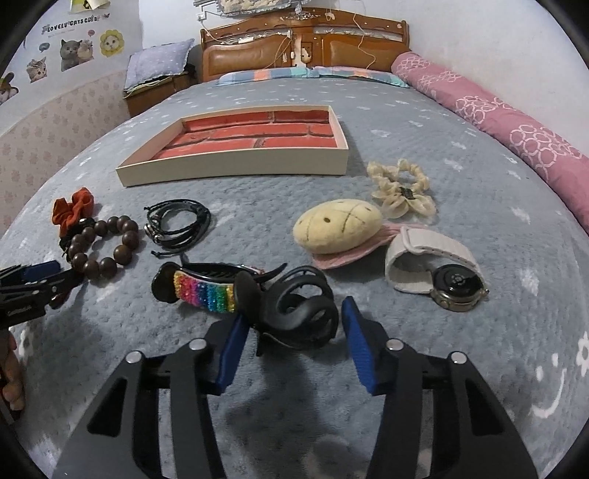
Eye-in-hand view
| the spot at pixel 369,322 camera range | 94 millimeters |
| the spot at pixel 466,142/the spot at pixel 322,166 closer to camera | the spot at pixel 322,166 |
| depth at the spot at pixel 153,80 | 1268 millimeters |
| camera-to-spot at pixel 333,250 distance | 139 millimeters |
| distance from the spot at pixel 466,142 to the spot at pixel 153,80 | 2153 millimeters |
| the spot at pixel 352,248 depth estimate | 142 millimeters |
| direct distance the spot at pixel 352,248–the spot at pixel 333,250 | 13 millimeters |
